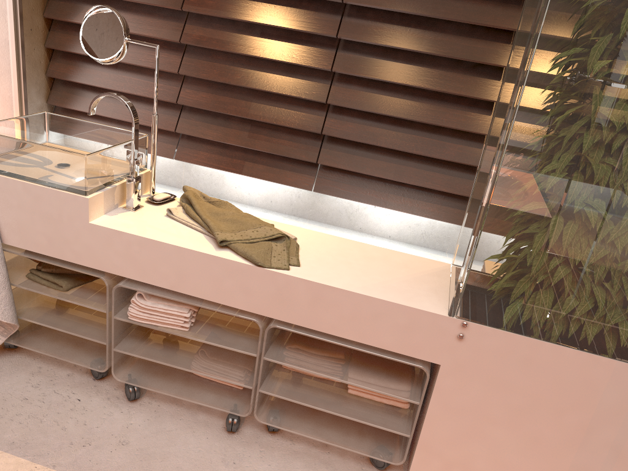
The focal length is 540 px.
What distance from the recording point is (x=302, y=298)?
152 cm

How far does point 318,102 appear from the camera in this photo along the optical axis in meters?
3.39

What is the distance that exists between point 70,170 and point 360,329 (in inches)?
37.5

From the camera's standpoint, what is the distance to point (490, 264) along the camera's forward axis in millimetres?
1349

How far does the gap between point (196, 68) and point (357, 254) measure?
7.37ft

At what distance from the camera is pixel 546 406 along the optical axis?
1447 millimetres

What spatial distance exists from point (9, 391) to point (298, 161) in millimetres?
2214

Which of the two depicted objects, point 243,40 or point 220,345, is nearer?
point 220,345

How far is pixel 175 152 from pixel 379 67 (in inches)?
58.4

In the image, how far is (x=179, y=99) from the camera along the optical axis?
3.53 meters

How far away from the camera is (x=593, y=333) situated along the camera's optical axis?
1.34 meters

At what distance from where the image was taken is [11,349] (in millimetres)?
1964

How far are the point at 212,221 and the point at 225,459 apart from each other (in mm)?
725

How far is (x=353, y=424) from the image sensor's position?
177 cm

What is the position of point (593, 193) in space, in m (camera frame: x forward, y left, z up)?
(1.23, -0.63, 0.10)

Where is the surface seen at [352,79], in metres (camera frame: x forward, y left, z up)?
(3.28, -0.23, 0.94)

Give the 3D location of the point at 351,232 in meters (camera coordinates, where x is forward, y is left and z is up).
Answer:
(3.67, -0.25, 0.02)

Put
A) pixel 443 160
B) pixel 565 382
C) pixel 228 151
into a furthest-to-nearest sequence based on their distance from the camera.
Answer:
pixel 228 151 > pixel 443 160 > pixel 565 382

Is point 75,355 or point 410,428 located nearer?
point 410,428

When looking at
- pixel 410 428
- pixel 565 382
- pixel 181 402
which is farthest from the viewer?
pixel 181 402

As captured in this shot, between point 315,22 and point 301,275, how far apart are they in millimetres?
2129

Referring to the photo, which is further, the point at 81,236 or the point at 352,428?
the point at 352,428

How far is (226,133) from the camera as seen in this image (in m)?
3.55
